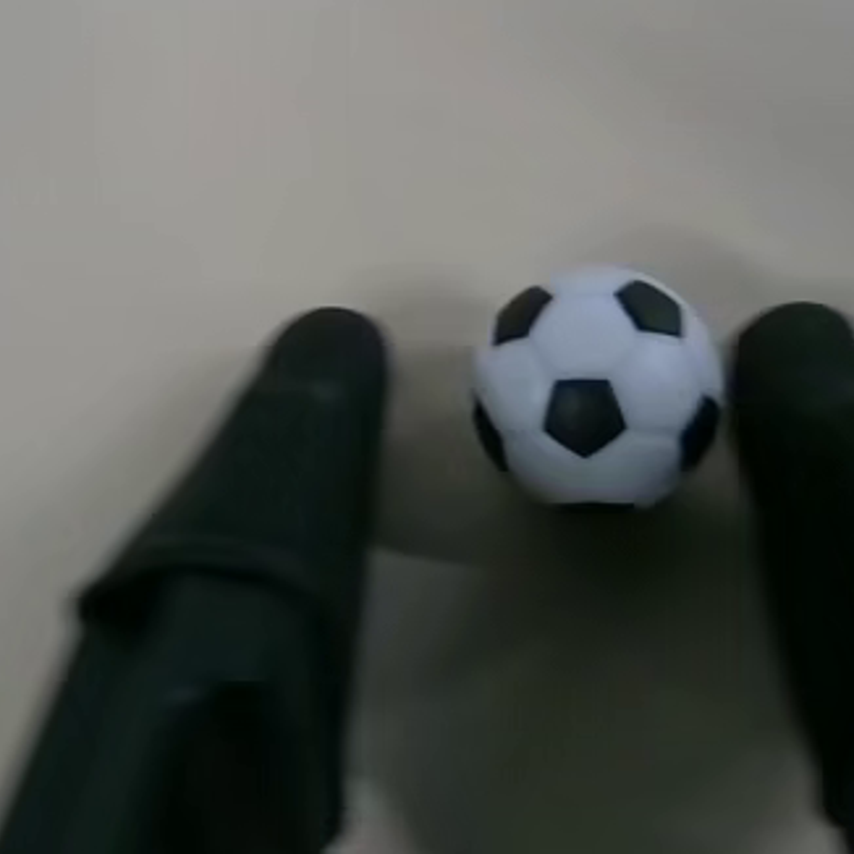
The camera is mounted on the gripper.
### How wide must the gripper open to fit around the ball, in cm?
Around 2.3 centimetres

